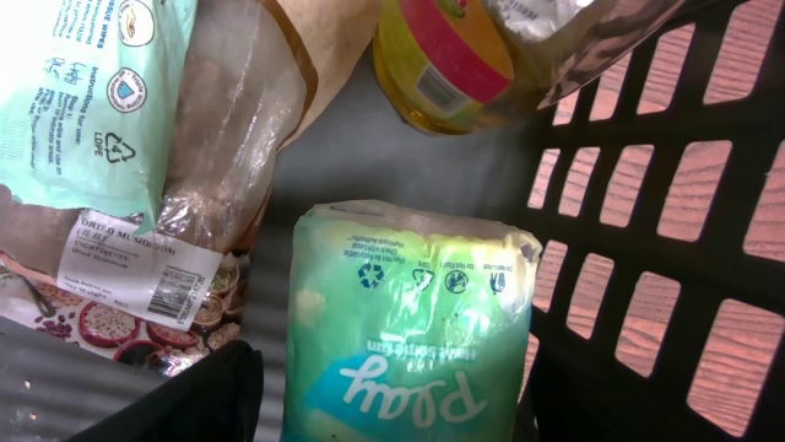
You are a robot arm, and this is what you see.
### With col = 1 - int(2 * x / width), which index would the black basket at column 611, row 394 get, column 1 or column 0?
Column 0.

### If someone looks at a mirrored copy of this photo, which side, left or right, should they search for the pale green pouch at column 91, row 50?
Right.

